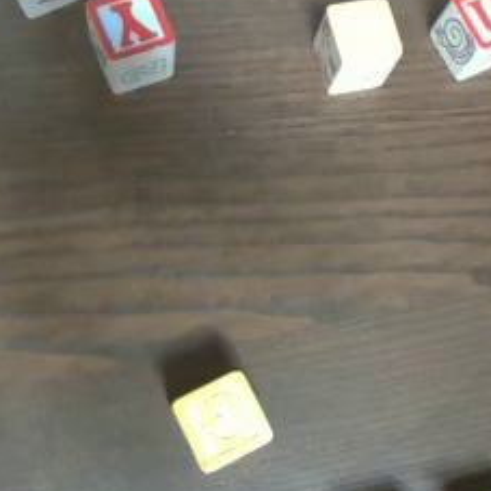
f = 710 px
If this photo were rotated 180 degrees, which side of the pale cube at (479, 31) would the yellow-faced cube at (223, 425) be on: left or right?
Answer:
Right.
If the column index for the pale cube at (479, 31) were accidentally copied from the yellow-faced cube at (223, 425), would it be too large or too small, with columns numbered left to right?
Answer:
Too small.
